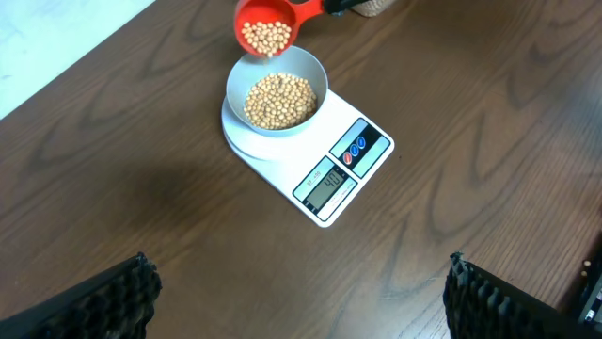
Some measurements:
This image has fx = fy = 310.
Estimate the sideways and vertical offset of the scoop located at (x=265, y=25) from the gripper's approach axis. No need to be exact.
left by 4 cm, then up by 7 cm
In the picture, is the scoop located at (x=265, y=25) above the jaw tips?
yes
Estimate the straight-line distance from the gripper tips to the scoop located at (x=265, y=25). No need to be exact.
29 cm
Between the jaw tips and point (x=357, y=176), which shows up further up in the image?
point (x=357, y=176)
